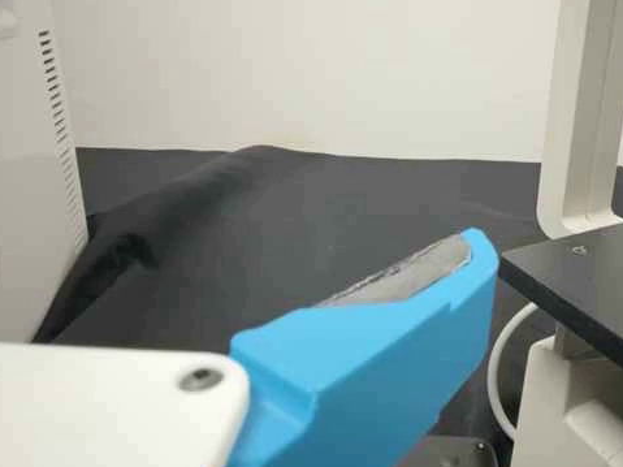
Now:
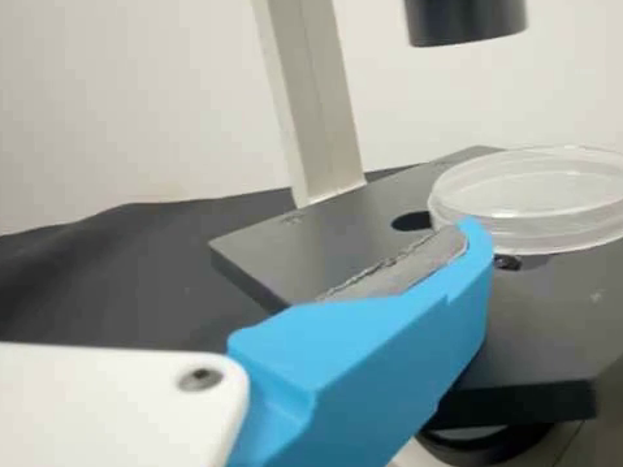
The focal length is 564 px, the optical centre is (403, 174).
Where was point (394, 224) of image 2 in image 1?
out of view
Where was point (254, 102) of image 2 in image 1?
[400, 75]
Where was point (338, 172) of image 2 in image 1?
[592, 197]
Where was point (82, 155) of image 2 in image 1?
[228, 91]
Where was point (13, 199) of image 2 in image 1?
[155, 118]
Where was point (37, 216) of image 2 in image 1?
[173, 138]
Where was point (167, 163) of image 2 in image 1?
[303, 116]
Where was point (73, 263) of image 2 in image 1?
[223, 197]
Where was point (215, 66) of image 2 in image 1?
[372, 34]
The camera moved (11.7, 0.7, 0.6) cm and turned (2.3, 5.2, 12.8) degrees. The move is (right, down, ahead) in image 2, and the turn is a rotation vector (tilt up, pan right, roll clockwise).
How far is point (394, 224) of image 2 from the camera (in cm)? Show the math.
Match in image 1: out of view, so can't triangulate
Depth ≈ 24.8 cm
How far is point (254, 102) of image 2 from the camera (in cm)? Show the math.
Match in image 1: (400, 75)
Lens distortion: small
Without the rotation = (400, 75) rotated by (-2.3, -5.2, -12.8) degrees = (330, 106)
Disparity in x = 330 - 254 = 76 px
Pixels from centre = 330 - 403 = -73 px
Depth = (focal length · move right - pixels from centre · move ahead) / disparity = (564 · 11.7 - (-73) · 0.6) / 76 = (6598.8 - (-43.8)) / 76 = 6642.6 / 76 = 87.4 cm
